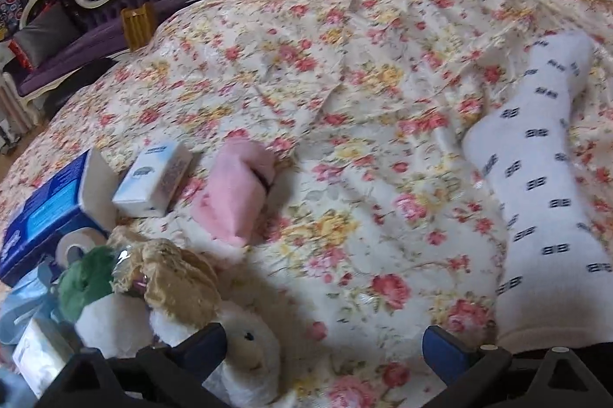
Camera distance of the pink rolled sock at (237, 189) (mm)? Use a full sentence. The range from the camera to the pink rolled sock at (237, 189) is 203 mm.
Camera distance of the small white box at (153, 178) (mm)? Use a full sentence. The range from the camera to the small white box at (153, 178) is 241 mm.
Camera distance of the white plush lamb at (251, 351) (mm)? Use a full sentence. The range from the camera to the white plush lamb at (251, 351) is 136 mm.
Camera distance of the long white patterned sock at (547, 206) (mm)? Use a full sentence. The range from the camera to the long white patterned sock at (547, 206) is 183 mm.
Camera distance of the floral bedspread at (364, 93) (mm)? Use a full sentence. The range from the camera to the floral bedspread at (364, 93) is 338 mm.
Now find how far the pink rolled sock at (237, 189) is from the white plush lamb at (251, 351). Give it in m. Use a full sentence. As the crow flies, the white plush lamb at (251, 351) to the pink rolled sock at (237, 189) is 0.110 m.
